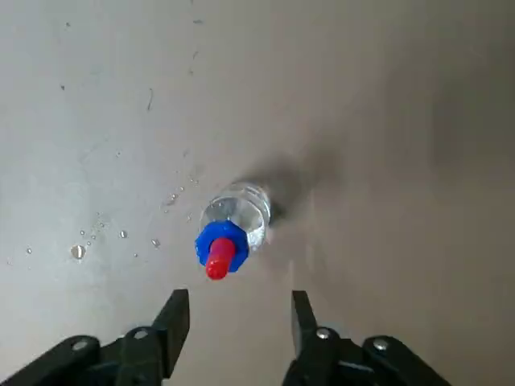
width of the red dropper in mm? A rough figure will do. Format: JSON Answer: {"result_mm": 14}
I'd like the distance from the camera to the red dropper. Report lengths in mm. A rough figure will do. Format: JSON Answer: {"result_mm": 191}
